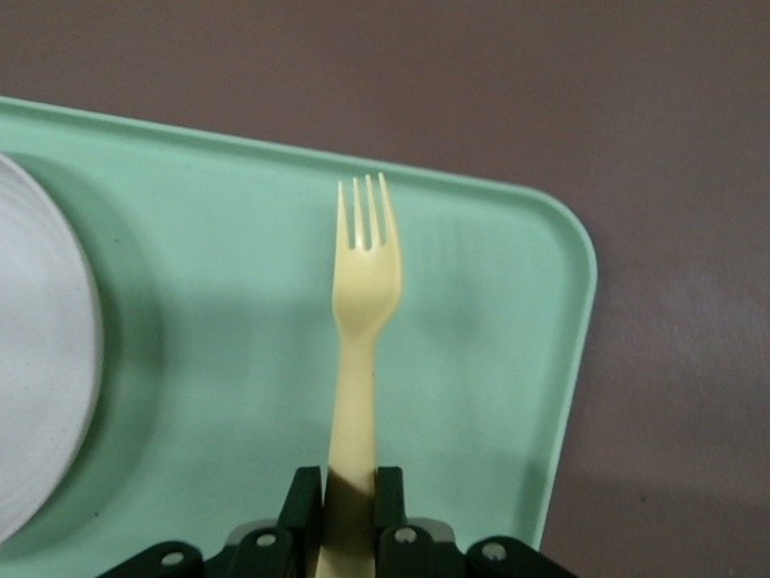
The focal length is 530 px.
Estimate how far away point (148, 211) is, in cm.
23.7
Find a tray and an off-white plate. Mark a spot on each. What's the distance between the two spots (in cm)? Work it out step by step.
Tray: at (207, 229), depth ≈ 23.4 cm
Off-white plate: at (23, 310), depth ≈ 23.8 cm
Gap across the image ≈ 9.4 cm
Depth gap = 23.8 - 23.4 = 0.4 cm
Straight-line distance = sqrt(gap across the image^2 + depth gap^2) = sqrt(9.4^2 + 0.4^2) = 9.4 cm
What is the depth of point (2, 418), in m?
0.237
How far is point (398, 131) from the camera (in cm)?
22.6
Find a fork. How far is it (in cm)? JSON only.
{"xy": [367, 282], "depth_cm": 17.3}
